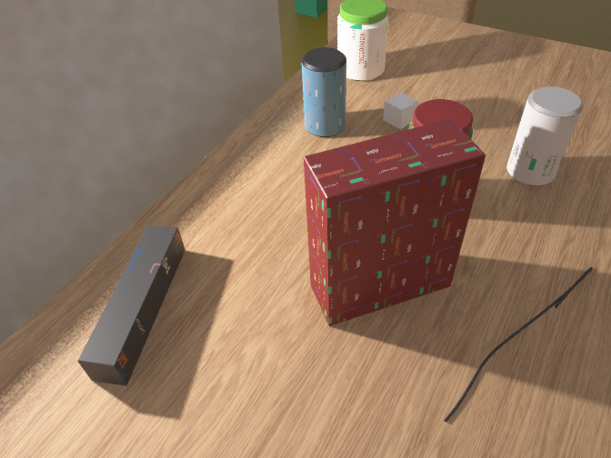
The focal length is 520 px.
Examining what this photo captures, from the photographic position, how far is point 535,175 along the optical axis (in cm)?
71.5

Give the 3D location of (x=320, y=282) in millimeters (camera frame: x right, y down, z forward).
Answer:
(16, 58, 567)

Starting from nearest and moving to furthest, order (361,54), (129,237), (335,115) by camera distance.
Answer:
(129,237) → (335,115) → (361,54)

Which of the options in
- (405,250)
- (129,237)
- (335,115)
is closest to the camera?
(405,250)

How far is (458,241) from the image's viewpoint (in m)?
0.56

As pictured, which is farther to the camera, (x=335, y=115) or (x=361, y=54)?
(x=361, y=54)

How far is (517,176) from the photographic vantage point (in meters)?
0.73

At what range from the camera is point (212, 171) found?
2.571 feet

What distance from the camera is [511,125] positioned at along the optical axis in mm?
829

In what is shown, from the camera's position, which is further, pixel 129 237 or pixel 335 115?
pixel 335 115

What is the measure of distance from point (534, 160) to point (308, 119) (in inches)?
13.04

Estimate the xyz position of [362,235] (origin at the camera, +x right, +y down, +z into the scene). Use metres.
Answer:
(0.054, 0.007, 0.496)

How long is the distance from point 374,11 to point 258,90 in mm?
544

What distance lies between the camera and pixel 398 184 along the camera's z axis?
0.46 metres

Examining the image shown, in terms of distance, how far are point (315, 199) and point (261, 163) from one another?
1.072 ft

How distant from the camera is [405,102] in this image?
2.692ft

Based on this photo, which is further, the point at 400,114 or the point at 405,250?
the point at 400,114

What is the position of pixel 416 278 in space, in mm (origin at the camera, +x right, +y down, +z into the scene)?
(124, 55, 582)

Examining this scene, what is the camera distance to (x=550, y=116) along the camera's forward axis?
0.65m

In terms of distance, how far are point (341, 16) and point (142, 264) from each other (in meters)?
0.54

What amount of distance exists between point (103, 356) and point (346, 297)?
25.7 centimetres

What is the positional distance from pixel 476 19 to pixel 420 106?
2274 mm

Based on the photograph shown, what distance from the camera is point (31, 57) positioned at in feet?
2.55
